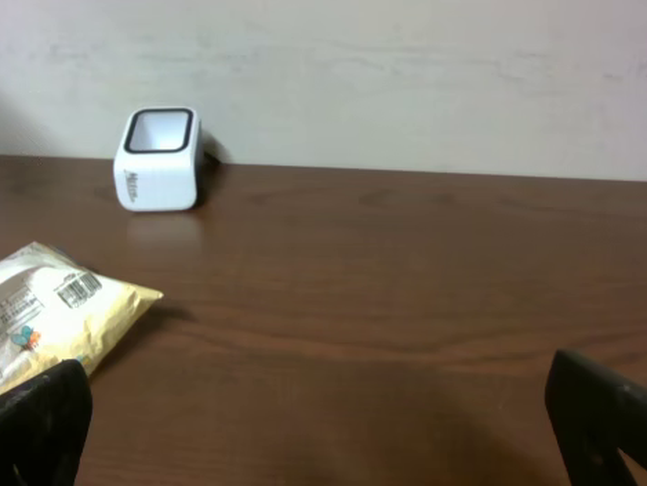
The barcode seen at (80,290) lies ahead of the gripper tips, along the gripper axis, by 193 mm.
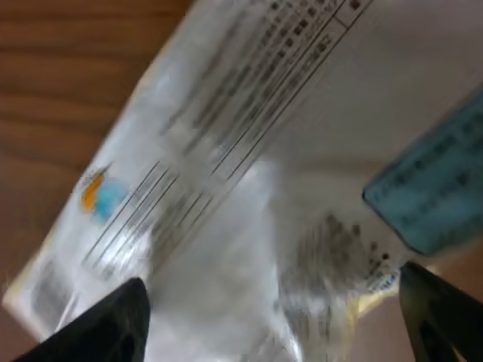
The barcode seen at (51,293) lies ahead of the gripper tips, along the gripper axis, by 57 mm.
